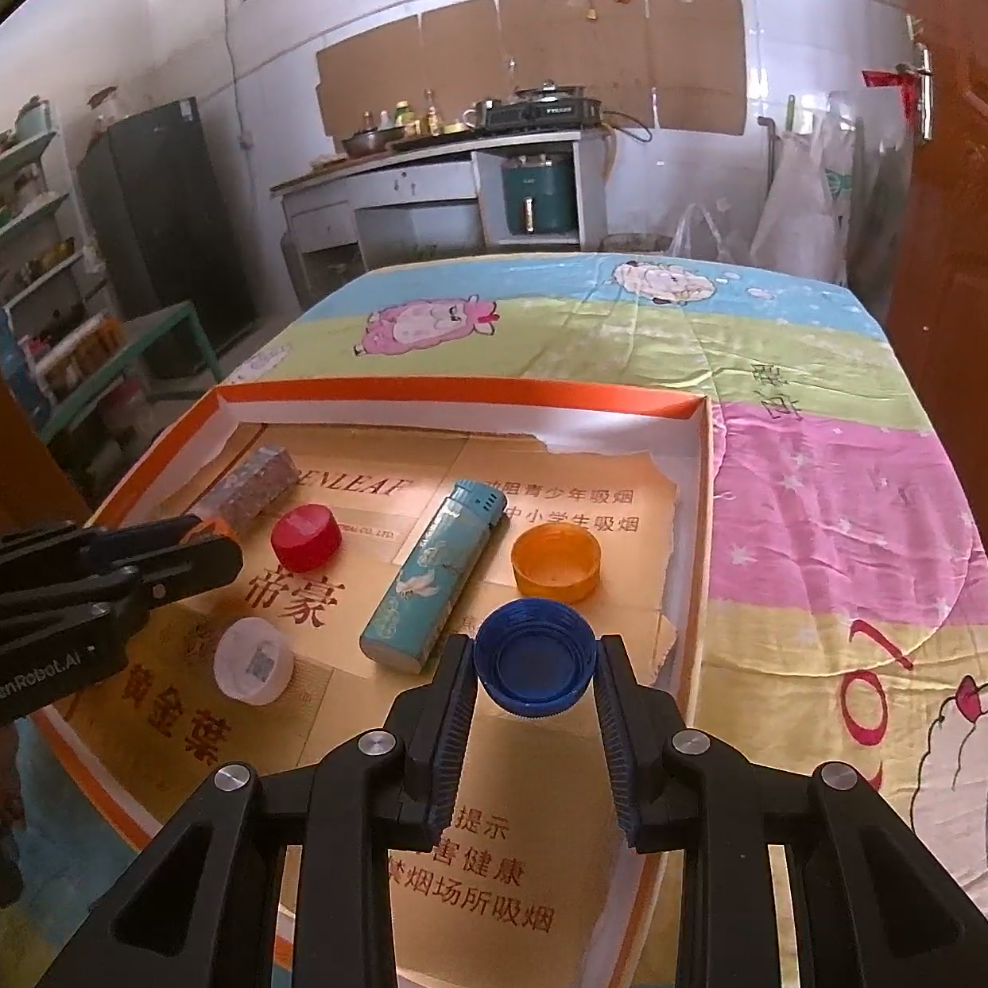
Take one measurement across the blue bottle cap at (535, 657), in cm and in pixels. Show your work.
Actual span ≈ 3.1 cm
Endpoints: (535, 598), (535, 718)
Apparent span = 718 − 598 = 120 px
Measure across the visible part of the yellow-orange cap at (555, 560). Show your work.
Actual span ≈ 3.1 cm
Endpoints: (510, 552), (600, 569)
Apparent span = √((600 − 510)² + (569 − 552)²) = 92 px
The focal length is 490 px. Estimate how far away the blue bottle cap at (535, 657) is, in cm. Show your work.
Depth = focal length × actual span ÷ apparent span = 490 × 3.1 ÷ 120 = 12.7 cm
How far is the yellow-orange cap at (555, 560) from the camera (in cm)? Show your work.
Depth = focal length × actual span ÷ apparent span = 490 × 3.1 ÷ 92 = 16.5 cm
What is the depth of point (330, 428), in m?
0.26
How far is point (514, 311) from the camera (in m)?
0.35
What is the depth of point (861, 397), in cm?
24.5
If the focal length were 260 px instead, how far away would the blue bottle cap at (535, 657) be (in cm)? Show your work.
Depth = focal length × actual span ÷ apparent span = 260 × 3.1 ÷ 120 = 6.7 cm
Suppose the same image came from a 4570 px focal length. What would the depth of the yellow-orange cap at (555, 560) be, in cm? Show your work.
Depth = focal length × actual span ÷ apparent span = 4570 × 3.1 ÷ 92 = 154.0 cm
